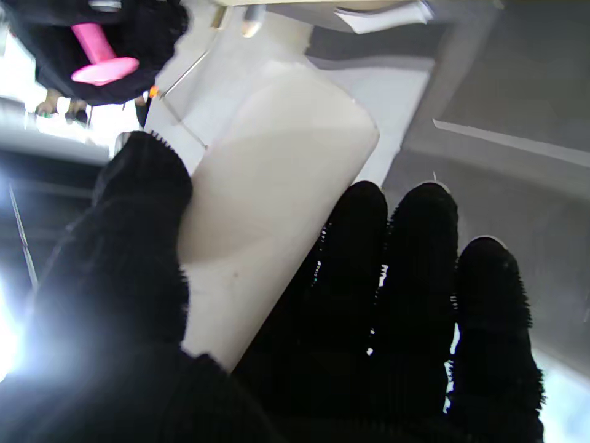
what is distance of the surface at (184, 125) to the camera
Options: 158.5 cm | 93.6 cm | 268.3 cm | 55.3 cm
93.6 cm
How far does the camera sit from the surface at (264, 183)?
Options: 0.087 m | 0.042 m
0.087 m
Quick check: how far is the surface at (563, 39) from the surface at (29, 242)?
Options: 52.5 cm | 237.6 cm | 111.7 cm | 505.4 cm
505.4 cm
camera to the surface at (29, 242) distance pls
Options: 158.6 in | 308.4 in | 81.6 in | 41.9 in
158.6 in
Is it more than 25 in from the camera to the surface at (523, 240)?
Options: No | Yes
No
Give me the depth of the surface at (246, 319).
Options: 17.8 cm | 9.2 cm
9.2 cm
